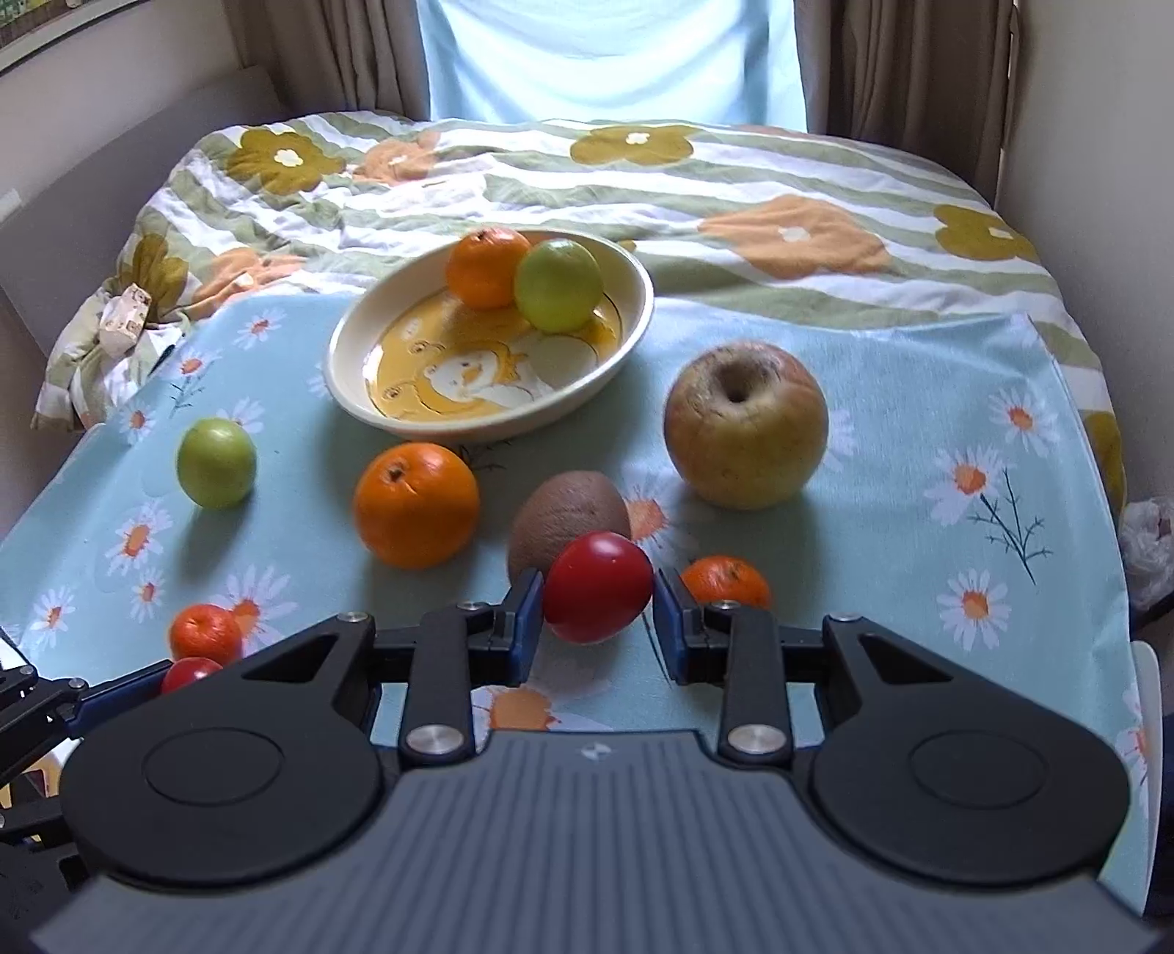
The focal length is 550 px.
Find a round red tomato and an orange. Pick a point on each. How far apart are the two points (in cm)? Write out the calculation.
Round red tomato: at (601, 581), depth: about 13.6 cm
Orange: at (417, 501), depth: about 21.7 cm
Offset across the image: about 7.5 cm
Depth offset = 21.7 - 13.6 = 8.1 cm
Distance = sqrt(offset across the image^2 + depth offset^2) = sqrt(7.5^2 + 8.1^2) = 11.0 cm
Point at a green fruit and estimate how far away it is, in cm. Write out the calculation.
Location: (556, 282)
Opposite edges: (514, 286), (602, 286)
Span in pixels = 602 - 514 = 88 px
Real span: about 5.2 cm
Distance from the camera = focal length * real span / span in pixels = 550 * 5.2 / 88 = 32.5 cm
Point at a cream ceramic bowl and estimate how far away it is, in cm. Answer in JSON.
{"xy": [360, 329], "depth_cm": 33.3}
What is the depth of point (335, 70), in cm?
122.0
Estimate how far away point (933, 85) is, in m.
0.918
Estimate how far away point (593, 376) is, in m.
0.258
